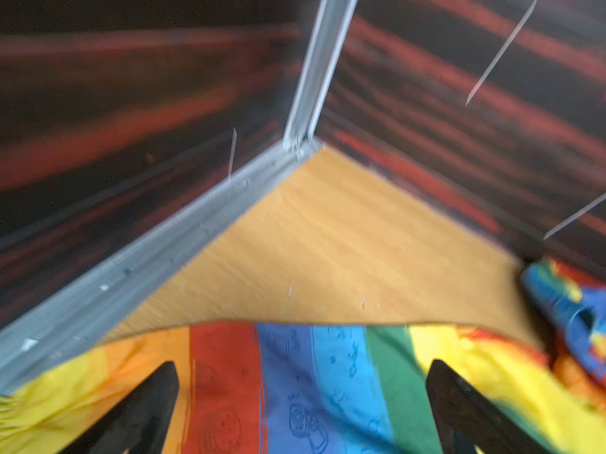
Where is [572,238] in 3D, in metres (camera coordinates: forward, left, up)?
(0.405, -0.411, -0.017)

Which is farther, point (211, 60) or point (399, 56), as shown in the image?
point (399, 56)

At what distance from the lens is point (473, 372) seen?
0.272 metres

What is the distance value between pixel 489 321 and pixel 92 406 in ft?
1.372

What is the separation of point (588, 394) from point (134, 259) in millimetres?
485

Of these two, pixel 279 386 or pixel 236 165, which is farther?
pixel 236 165

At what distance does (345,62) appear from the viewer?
403mm

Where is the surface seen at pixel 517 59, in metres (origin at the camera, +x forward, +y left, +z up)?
(0.323, -0.262, 0.193)

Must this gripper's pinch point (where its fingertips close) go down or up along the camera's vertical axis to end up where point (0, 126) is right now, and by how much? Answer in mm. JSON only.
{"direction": "up", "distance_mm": 107}

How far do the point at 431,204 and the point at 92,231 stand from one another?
1.610 ft

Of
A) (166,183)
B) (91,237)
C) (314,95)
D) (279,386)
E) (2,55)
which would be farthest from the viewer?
(314,95)

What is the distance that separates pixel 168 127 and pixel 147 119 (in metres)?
0.026

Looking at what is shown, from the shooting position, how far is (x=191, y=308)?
9.12 inches

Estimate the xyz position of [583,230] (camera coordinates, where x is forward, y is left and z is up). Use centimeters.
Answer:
(39.3, -41.3, -0.4)

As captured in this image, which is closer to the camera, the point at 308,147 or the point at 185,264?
the point at 185,264

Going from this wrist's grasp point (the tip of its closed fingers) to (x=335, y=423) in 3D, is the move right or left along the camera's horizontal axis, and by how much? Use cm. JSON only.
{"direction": "right", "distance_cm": 2.9}

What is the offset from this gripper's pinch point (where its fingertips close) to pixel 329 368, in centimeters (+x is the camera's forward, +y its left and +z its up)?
(13.8, -2.8, -7.0)

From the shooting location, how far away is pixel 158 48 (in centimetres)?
20.2

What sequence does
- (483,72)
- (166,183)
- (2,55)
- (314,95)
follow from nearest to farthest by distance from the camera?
(2,55), (166,183), (483,72), (314,95)

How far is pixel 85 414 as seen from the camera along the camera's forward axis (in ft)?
0.508

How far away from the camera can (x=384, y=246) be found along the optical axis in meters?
0.372

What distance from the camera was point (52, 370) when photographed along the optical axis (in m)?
0.162

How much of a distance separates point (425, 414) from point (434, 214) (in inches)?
17.46

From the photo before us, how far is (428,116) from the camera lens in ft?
1.298

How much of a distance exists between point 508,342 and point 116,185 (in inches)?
17.77

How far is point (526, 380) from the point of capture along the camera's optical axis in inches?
10.65

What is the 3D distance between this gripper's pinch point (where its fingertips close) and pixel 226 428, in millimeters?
129
